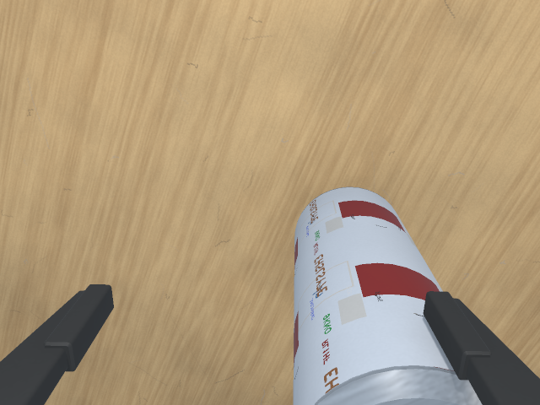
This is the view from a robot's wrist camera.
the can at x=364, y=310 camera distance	0.12 m.
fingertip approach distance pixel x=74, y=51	0.12 m.
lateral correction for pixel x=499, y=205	0.11 m right.
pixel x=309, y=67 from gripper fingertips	0.12 m.
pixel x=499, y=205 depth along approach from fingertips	0.11 m.
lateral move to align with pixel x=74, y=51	0.09 m left.
